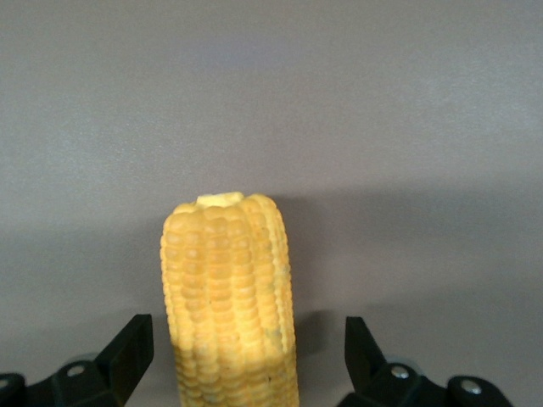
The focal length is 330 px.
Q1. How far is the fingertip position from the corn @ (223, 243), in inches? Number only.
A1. 2.7

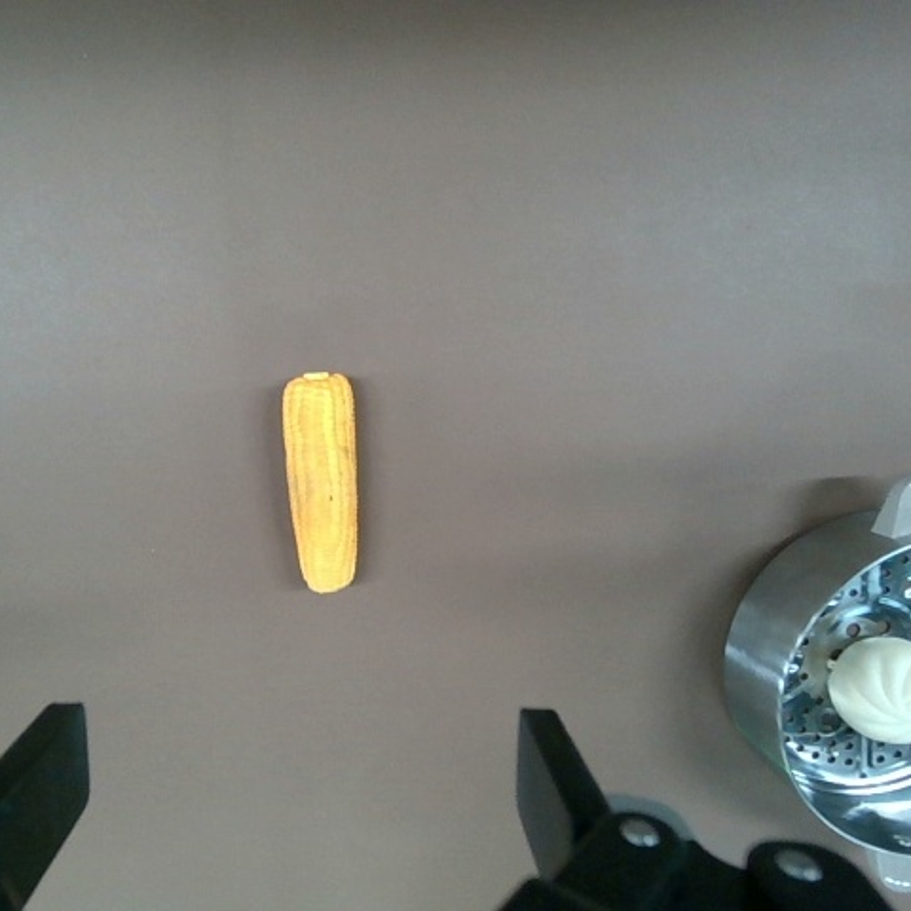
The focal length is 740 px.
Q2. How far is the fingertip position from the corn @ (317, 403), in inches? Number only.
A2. 13.6

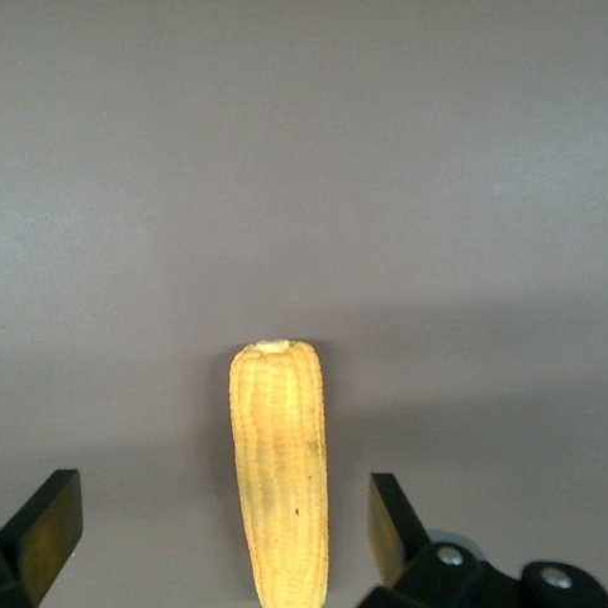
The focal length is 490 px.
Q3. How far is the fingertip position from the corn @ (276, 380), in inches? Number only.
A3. 3.3

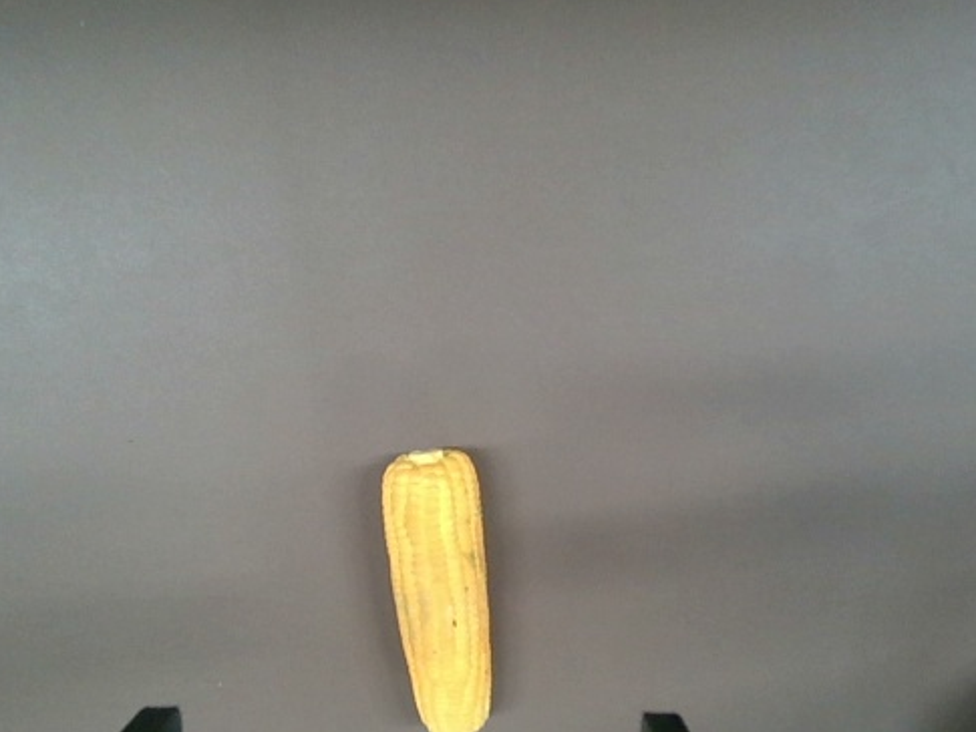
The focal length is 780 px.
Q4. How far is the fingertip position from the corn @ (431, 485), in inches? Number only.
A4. 8.6

